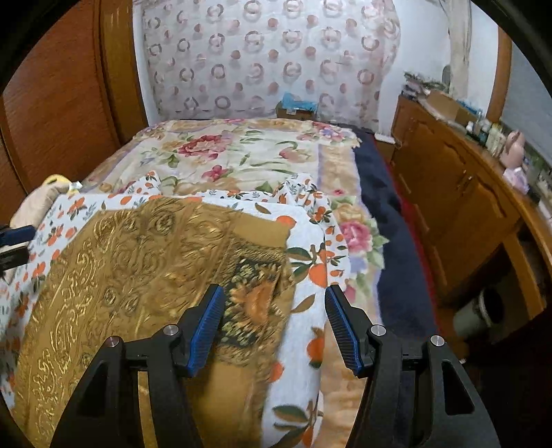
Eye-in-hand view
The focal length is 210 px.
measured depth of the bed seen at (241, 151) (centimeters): 83.9
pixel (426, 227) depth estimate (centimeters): 110.6
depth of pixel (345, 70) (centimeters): 126.5
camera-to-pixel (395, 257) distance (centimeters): 49.9
